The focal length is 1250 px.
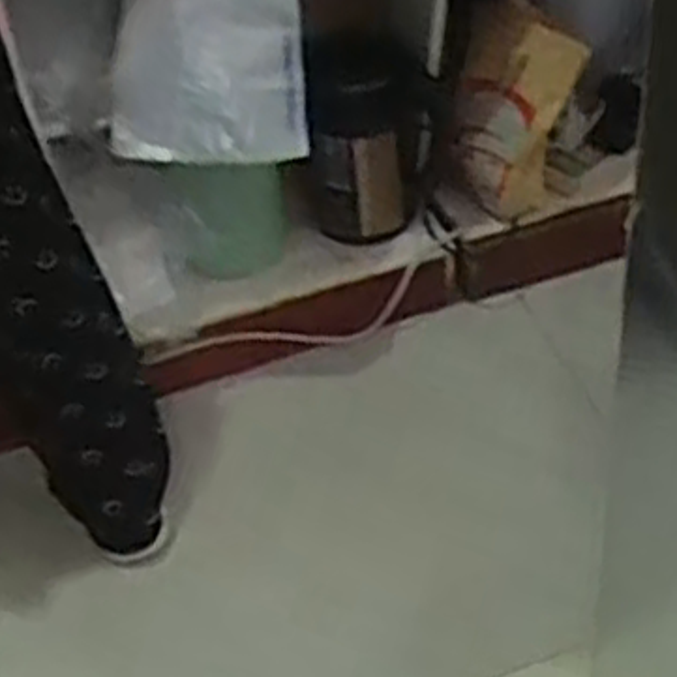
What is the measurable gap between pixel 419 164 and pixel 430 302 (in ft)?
0.857

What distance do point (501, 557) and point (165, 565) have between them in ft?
1.348

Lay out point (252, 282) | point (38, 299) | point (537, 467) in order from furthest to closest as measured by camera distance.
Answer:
point (252, 282) > point (537, 467) > point (38, 299)

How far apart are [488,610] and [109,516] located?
468 mm

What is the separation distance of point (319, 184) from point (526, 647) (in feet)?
2.302

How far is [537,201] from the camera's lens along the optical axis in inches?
73.76

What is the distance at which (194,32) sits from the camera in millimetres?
1385

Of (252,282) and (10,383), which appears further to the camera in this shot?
(252,282)

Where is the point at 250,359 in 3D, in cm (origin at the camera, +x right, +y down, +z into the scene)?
(-12.5, 3.0, 179.6)

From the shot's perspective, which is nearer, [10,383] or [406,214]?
[10,383]

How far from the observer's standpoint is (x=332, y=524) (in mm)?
1511

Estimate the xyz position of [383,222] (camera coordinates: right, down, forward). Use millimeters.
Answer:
(67, -172, 1852)

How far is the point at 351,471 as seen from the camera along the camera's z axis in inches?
59.68

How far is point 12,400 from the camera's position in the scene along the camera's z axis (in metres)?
1.413

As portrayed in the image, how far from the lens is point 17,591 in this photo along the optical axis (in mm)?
1525

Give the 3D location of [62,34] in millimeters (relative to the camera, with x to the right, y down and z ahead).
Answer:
(-336, -371, 1578)

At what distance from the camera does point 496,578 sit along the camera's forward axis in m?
1.474

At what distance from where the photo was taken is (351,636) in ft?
4.994

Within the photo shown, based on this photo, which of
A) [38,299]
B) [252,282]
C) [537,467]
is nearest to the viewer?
[38,299]

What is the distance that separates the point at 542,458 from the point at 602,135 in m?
0.607

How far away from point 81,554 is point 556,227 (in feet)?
2.958

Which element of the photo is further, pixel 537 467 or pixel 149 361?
pixel 149 361

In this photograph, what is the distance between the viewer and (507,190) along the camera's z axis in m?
1.836
